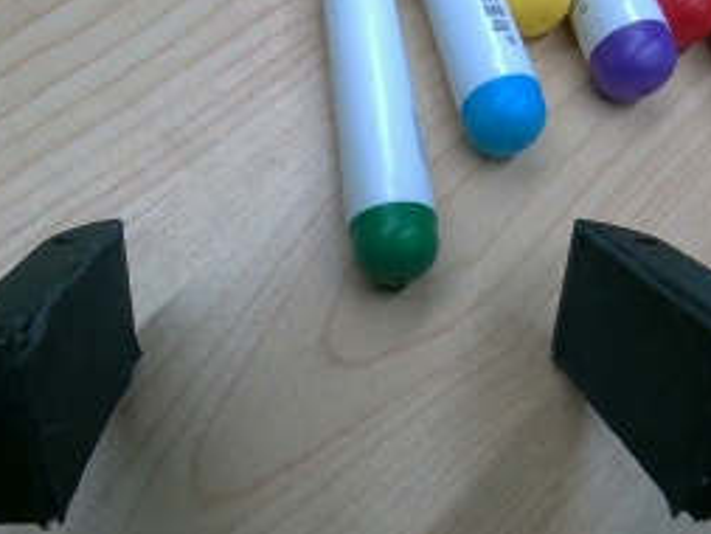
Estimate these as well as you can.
Checking pixel (1, 4) against pixel (639, 380), the one with less depth is pixel (639, 380).
Pixel (139, 1) appears at a camera distance of 13 cm.
The range from the camera to pixel (448, 459) is 10 cm.
Pixel (1, 4) and pixel (265, 321) are 10 cm apart.
Seen from the camera, pixel (1, 268) lies at a depth of 10 cm.
From the look of it, pixel (170, 428) is 9 cm from the camera.
Along the camera's viewing axis, pixel (265, 321) is 10 cm out.
Straight-line distance, pixel (170, 428) to pixel (639, 380): 7 cm.
